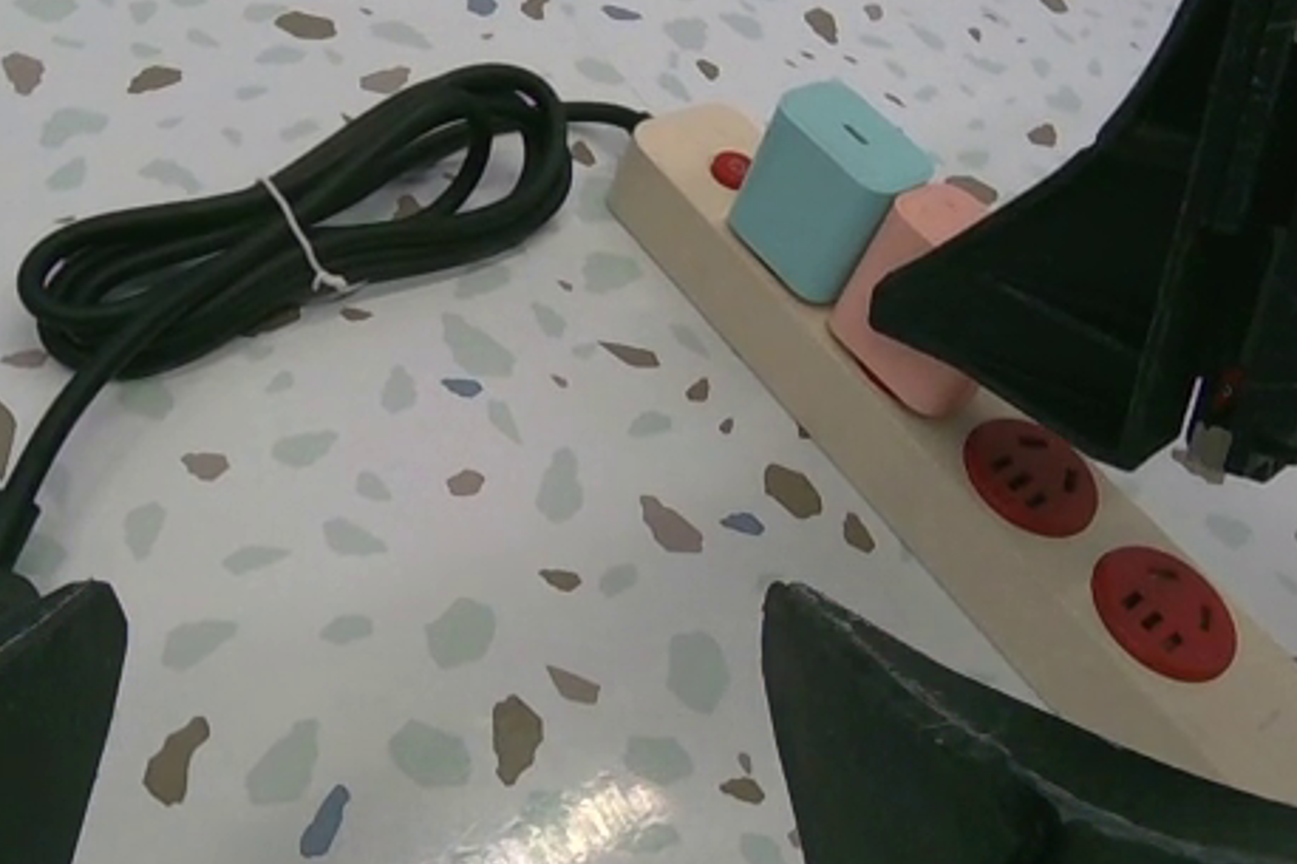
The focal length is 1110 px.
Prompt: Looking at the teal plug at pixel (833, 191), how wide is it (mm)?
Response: Probably around 49 mm.

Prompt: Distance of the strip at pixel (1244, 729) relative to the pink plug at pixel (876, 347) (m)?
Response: Just about 0.123 m.

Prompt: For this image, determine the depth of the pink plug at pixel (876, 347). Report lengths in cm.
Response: 28.7 cm.

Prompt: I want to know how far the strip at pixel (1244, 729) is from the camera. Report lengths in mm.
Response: That's 256 mm.

